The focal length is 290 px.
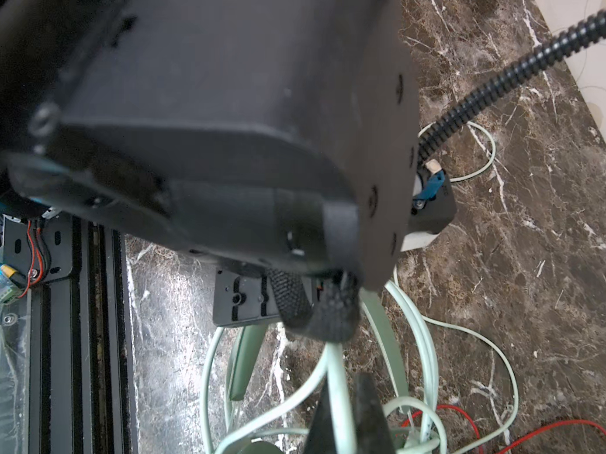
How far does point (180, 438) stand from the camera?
0.337m

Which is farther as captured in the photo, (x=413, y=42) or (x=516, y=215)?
(x=413, y=42)

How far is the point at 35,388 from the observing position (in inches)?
14.05

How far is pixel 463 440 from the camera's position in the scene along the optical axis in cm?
31.5

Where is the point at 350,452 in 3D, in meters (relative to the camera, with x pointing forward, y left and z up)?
(0.063, -0.011, -0.045)

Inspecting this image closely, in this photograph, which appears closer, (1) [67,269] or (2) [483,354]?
(2) [483,354]

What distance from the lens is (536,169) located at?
38.8 centimetres

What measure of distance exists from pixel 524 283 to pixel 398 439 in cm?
24.2

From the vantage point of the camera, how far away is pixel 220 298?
18.6cm

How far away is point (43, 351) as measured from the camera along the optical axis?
0.368m

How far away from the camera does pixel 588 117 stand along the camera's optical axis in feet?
1.325

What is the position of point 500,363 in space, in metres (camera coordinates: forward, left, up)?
(0.330, -0.243, -0.157)

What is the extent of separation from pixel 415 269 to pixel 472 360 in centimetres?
12.1

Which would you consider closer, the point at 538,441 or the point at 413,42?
the point at 538,441

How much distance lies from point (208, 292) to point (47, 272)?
0.172 m

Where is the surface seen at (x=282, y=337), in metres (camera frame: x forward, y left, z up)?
(0.354, 0.021, -0.121)

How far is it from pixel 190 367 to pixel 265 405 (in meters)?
0.093

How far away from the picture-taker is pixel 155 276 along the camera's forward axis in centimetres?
38.1

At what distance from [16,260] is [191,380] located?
0.231 meters

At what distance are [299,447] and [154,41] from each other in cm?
37.0

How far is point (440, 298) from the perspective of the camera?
35.3 centimetres
